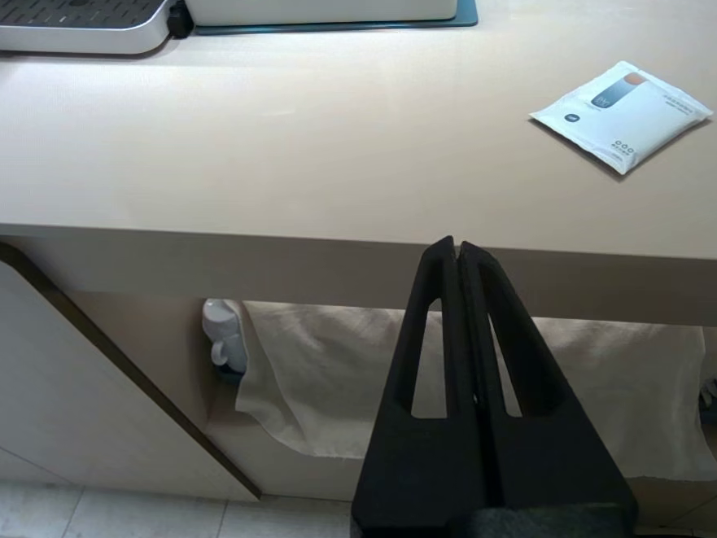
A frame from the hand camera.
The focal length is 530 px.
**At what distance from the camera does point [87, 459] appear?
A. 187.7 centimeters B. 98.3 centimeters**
B.

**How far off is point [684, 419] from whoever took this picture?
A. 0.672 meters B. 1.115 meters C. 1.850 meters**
A.

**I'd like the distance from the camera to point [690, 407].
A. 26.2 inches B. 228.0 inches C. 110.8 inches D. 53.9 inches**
A.

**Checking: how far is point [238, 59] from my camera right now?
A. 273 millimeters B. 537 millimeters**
B.

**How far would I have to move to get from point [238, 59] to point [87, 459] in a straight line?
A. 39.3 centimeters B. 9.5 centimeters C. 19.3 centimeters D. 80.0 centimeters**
D.

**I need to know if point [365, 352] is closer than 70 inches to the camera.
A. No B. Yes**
B.

